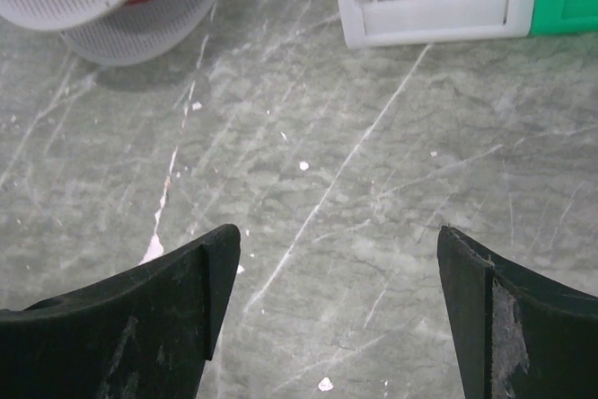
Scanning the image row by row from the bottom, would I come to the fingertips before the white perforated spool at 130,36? yes
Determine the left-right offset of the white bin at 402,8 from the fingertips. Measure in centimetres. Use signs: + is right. 3.8
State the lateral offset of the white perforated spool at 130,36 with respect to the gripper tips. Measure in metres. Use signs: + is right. -0.199
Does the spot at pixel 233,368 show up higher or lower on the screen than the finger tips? lower
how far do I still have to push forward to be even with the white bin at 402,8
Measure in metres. 0.170
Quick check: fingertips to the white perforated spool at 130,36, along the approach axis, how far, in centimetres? 25.1
